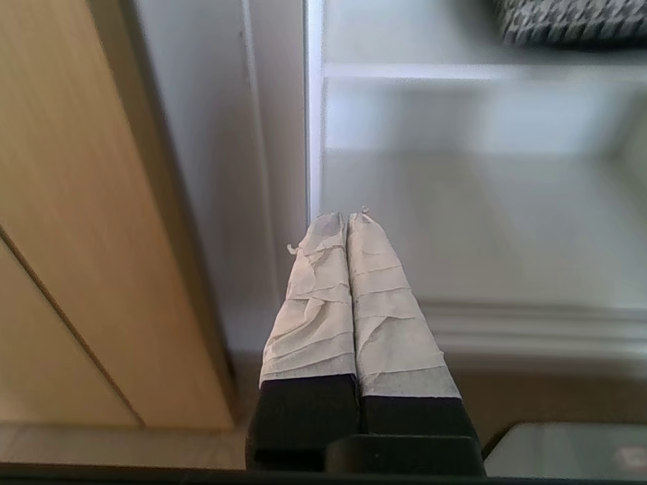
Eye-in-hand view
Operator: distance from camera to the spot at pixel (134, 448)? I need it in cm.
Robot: 68.2
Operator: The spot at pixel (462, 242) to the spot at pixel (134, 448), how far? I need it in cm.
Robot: 70.6
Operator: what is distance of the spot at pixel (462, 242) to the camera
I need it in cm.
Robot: 91.2
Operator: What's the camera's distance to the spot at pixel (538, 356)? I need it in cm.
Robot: 76.6
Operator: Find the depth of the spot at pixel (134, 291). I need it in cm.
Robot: 40.4
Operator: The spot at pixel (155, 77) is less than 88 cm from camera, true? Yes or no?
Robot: Yes.
